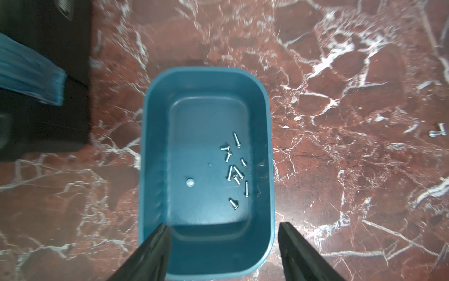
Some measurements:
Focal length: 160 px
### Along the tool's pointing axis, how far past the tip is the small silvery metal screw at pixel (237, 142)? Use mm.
168 millimetres

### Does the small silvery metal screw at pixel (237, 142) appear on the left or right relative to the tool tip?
Right

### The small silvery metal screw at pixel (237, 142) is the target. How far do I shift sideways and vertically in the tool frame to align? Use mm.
Right 23 millimetres, down 33 millimetres

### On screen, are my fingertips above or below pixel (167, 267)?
Above

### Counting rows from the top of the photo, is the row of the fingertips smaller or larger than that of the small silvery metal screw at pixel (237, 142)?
Larger

